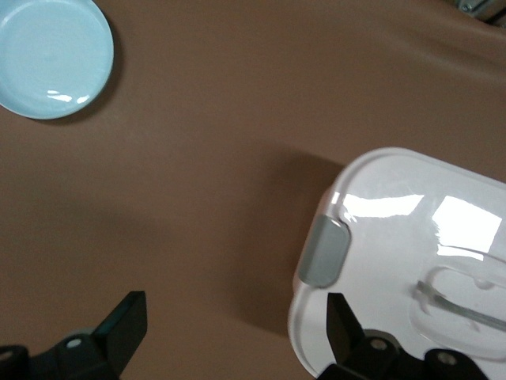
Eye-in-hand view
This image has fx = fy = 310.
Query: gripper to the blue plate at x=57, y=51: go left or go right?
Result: Left.
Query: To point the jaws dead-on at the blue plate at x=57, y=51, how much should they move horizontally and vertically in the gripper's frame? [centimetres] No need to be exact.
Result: Left 26 centimetres, up 23 centimetres.
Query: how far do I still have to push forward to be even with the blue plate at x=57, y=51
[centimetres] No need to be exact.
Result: 28 centimetres.
